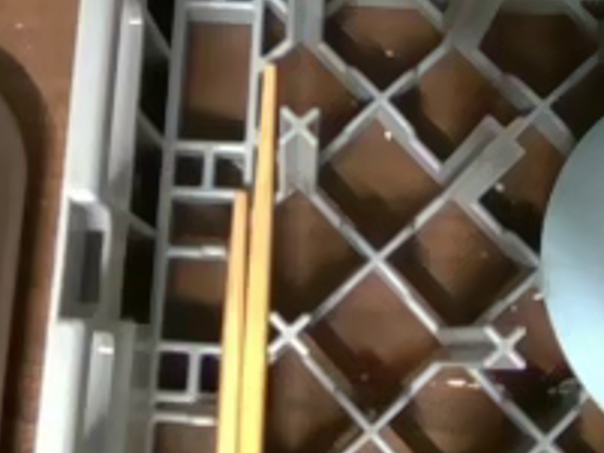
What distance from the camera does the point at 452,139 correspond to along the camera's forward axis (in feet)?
1.126

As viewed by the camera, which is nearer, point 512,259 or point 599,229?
point 599,229

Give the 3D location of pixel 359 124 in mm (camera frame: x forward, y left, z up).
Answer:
(330, -19, 35)

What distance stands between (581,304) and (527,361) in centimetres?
6.9

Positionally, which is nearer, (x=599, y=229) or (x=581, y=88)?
(x=599, y=229)

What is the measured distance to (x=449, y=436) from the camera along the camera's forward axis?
0.328m

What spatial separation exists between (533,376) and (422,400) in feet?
0.122

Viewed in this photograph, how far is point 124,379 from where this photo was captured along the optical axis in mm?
283

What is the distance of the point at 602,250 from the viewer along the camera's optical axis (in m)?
0.256

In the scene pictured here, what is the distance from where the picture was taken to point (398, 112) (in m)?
0.327

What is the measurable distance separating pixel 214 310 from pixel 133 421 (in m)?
0.048

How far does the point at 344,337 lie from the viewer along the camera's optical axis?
33.2 cm

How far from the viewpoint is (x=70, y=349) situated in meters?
0.238

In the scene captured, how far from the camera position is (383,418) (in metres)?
0.312

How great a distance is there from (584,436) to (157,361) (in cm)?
13.9

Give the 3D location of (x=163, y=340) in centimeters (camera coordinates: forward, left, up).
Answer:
(31.9, 4.5, -3.6)

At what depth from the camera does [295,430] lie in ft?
1.067

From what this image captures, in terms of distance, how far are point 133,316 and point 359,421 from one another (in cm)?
7.7

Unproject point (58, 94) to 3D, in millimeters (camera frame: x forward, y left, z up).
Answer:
(348, 89, 48)

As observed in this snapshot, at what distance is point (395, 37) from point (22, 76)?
136mm
